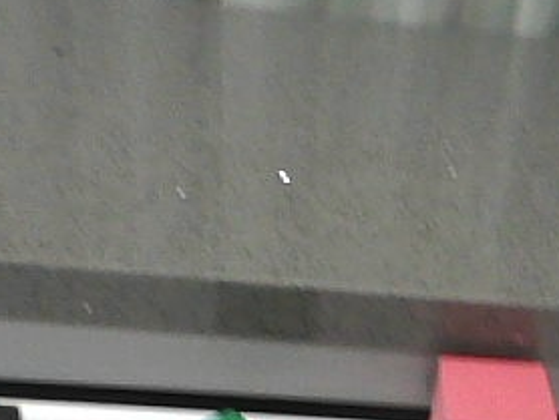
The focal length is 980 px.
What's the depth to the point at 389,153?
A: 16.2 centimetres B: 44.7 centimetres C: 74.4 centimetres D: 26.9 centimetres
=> C
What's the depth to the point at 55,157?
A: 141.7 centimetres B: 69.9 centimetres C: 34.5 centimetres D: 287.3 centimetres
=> B
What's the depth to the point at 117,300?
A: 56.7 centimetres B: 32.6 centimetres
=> A
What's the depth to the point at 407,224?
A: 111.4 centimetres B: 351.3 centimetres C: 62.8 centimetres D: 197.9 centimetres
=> C
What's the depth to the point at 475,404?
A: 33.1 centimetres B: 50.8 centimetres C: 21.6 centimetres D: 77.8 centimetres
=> B
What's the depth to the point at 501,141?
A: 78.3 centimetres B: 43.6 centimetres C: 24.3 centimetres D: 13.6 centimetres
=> A
